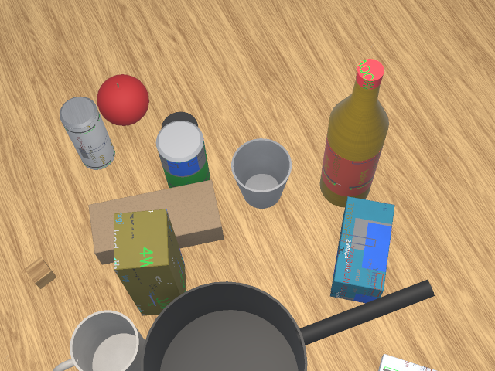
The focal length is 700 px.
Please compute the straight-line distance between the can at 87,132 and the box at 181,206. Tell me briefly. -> Close to 167 mm.
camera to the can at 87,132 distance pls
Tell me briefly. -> Around 984 mm.
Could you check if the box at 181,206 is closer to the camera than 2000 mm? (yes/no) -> yes
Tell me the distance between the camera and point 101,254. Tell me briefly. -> Roughly 984 mm.
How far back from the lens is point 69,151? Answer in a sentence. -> It's roughly 1103 mm from the lens.
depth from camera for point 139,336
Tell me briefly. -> Approximately 871 mm.
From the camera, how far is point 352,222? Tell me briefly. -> Roughly 961 mm.
